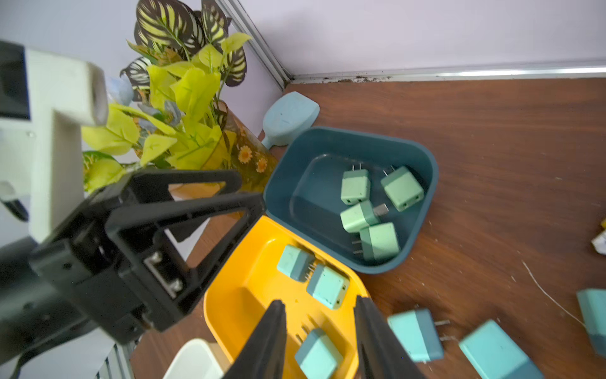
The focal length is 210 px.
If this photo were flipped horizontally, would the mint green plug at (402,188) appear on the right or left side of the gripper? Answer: left
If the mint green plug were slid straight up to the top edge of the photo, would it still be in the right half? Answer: yes
